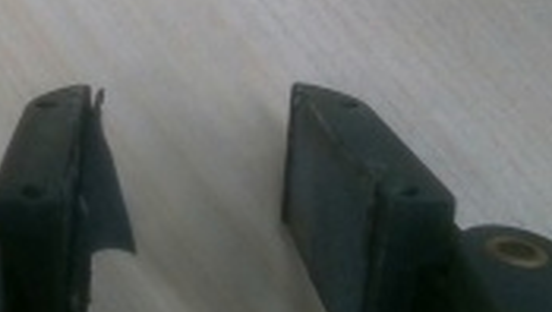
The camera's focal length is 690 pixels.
Operator: Am I right that the spot at 332,80 is closer to the camera than the spot at 389,275, or not?
Robot: no
Operator: Compute the norm of the vector from the spot at 234,17 to the spot at 171,269. (in centimetres)
Robot: 5 cm
Operator: What is the distance between the camera and the spot at 490,42? (in centimetres)
Robot: 13 cm
